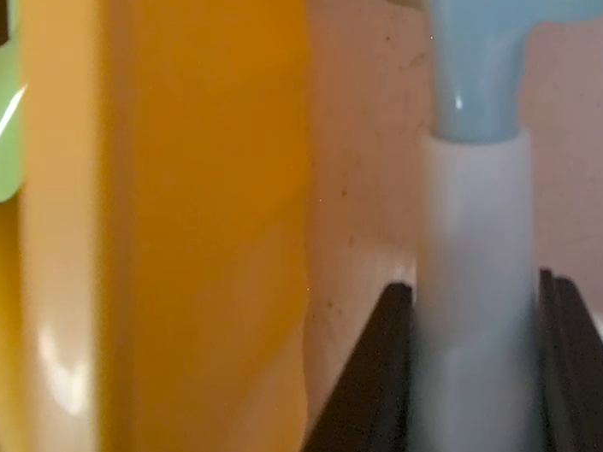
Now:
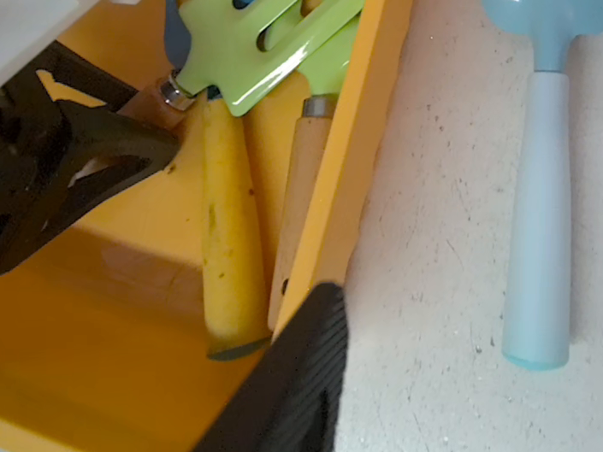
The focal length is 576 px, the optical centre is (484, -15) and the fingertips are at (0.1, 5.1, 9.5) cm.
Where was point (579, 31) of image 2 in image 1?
[542, 11]
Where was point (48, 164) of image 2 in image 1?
out of view
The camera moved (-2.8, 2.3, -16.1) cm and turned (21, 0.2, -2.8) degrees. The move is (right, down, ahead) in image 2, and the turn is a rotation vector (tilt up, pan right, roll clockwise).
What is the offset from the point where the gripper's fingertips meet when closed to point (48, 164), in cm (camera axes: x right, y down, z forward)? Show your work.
Same point in image 1: out of view, so can't triangulate
Depth by eye ≈ 22.1 cm
Right of the camera ≈ -16.7 cm
Down from the camera ≈ 6.4 cm
From the fingertips = (right, down, depth) − fingertips = (-16.7, 6.4, 22.1) − (0.1, 5.1, 9.5) = (-16.8, 1.3, 12.6) cm
Between the fingers? no
